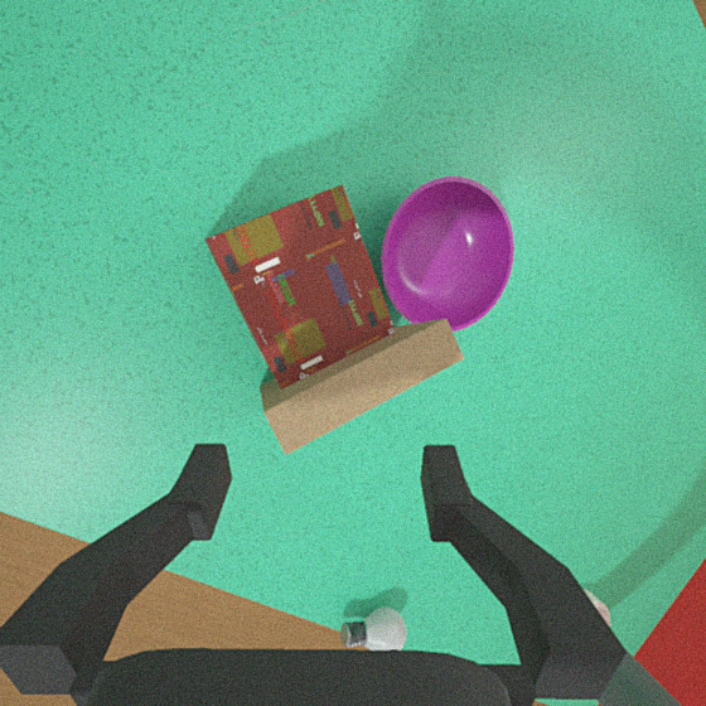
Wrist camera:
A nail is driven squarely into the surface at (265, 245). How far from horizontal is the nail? about 90°
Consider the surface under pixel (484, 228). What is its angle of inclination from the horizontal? about 54°
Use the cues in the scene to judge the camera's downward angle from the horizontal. about 65°
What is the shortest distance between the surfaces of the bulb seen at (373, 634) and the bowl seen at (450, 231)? about 24 centimeters
